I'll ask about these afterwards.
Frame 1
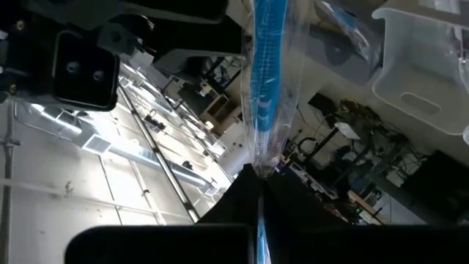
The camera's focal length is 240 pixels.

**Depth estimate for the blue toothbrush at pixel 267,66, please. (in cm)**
approximately 8.6 centimetres

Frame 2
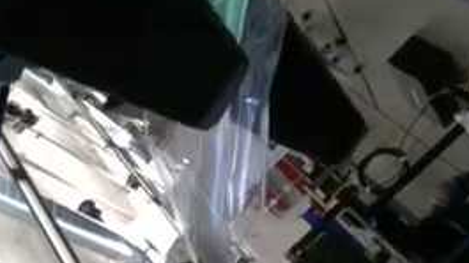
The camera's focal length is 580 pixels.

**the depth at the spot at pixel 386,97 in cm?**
approximately 437.1 centimetres

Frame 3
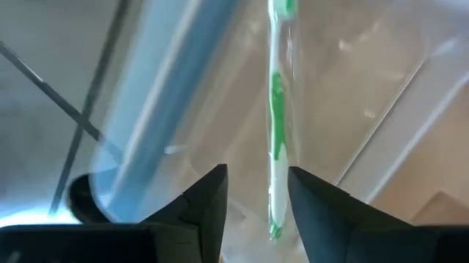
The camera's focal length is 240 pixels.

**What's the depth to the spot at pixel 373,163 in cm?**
approximately 16.0 centimetres

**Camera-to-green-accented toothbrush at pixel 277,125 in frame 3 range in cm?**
approximately 18.1 centimetres

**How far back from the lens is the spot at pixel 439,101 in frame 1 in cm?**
approximately 35.7 centimetres

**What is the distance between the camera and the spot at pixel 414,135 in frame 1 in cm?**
approximately 234.3 centimetres

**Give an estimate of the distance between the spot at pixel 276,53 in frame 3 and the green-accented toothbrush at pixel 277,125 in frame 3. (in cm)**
approximately 5.3 centimetres

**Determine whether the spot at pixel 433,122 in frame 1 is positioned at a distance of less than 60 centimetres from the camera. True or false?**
true

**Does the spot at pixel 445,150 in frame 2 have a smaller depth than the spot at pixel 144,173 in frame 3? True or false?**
false

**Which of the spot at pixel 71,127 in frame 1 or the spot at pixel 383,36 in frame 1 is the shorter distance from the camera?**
the spot at pixel 383,36 in frame 1

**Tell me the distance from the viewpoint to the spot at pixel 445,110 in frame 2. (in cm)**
approximately 344.5 centimetres

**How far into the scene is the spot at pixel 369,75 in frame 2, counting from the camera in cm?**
approximately 445.3 centimetres

